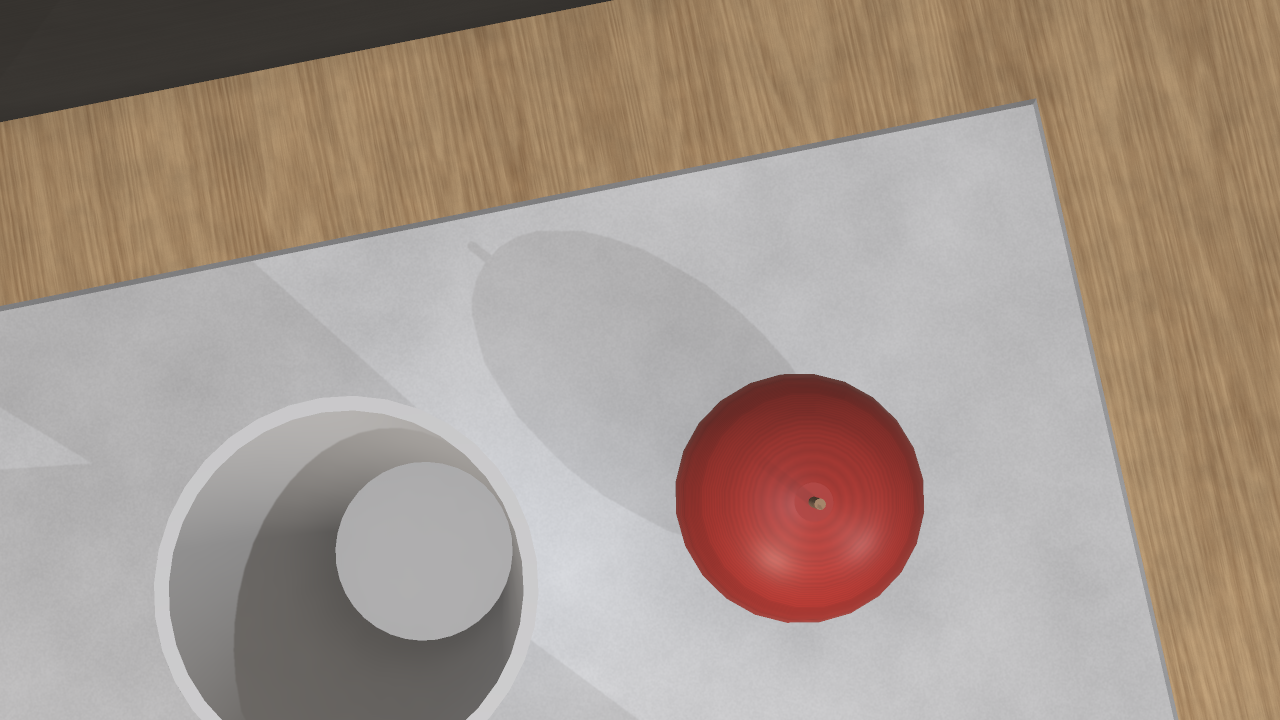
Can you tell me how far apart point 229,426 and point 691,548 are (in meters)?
0.136

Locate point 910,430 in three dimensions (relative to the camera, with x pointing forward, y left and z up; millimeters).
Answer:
(339, -75, -20)

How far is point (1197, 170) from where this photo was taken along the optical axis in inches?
46.40

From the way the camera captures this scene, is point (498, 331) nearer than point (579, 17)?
Yes

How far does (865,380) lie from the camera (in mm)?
340

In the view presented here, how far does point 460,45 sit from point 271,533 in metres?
0.968

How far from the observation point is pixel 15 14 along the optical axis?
96.4 cm

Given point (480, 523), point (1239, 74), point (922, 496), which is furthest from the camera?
point (1239, 74)

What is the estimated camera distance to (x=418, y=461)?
13.12 inches

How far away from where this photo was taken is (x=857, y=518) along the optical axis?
0.282m

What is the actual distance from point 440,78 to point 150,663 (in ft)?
3.038

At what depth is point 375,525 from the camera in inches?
13.15

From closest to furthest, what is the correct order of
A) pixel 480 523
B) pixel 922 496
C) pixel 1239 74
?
1. pixel 922 496
2. pixel 480 523
3. pixel 1239 74

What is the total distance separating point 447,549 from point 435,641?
0.081ft

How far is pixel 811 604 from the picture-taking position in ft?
0.949

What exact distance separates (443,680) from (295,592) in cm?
4.6

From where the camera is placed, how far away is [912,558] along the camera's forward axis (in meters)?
0.337

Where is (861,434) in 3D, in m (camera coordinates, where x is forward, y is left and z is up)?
(0.287, -0.052, -0.018)

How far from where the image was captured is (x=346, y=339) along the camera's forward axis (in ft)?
1.121

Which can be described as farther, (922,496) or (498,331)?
(498,331)

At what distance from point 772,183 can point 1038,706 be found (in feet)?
0.531

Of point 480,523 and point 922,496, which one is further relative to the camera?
point 480,523

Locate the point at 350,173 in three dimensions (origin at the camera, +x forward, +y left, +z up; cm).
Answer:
(118.2, 28.0, 18.1)
